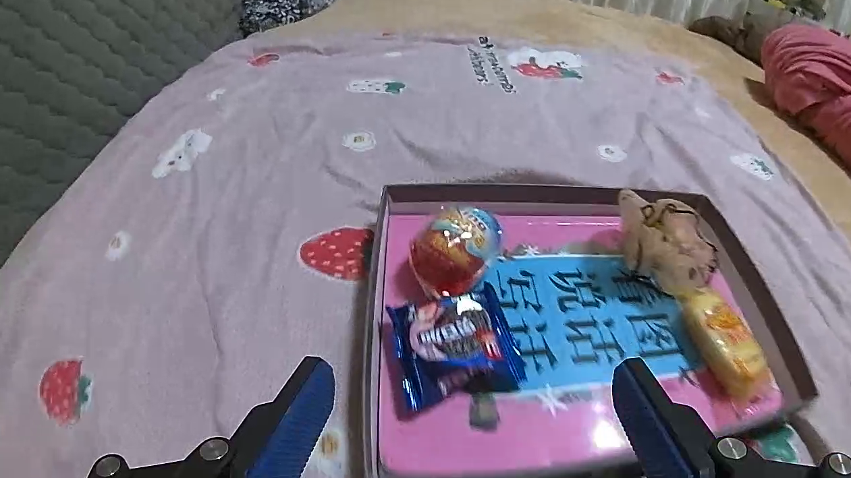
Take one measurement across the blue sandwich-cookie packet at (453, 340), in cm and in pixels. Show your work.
Physical size ≈ 5.8 cm
Opposite edges: (444, 297), (465, 389)
Apparent size = √((465 - 444)² + (389 - 297)²) = 94 px
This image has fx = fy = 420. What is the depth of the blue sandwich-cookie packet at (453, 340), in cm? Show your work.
Depth = focal length × physical size / apparent size = 420 × 5.8 / 94 = 25.9 cm
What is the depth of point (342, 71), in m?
0.549
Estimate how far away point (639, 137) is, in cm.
47.6
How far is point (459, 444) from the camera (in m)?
0.217
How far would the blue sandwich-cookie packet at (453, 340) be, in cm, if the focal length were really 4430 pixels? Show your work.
Depth = focal length × physical size / apparent size = 4430 × 5.8 / 94 = 273.3 cm
